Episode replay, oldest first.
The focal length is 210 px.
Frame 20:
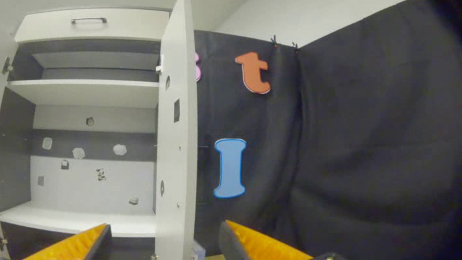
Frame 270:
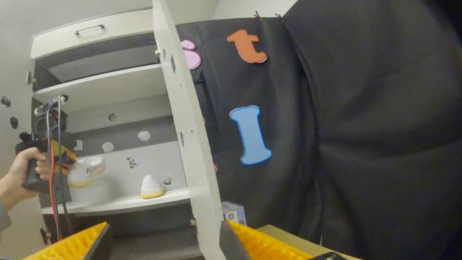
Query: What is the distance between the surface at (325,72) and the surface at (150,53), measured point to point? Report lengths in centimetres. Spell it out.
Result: ninety-three centimetres
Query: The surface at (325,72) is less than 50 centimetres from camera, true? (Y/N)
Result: N
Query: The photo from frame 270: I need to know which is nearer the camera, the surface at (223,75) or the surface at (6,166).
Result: the surface at (6,166)
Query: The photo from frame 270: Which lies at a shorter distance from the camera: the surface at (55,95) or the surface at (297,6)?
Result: the surface at (55,95)
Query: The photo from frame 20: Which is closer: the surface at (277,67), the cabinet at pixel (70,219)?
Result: the cabinet at pixel (70,219)
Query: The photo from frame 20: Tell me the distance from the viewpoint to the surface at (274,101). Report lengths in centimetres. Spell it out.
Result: one hundred fourteen centimetres
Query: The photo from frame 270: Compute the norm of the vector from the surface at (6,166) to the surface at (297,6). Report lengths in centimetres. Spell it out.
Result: one hundred sixty-eight centimetres
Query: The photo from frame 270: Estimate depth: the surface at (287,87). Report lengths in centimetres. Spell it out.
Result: one hundred thirteen centimetres
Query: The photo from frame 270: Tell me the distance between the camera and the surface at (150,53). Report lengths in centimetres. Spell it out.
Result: seventy-nine centimetres
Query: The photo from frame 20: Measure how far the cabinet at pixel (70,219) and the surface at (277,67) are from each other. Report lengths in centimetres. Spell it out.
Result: one hundred thirty centimetres
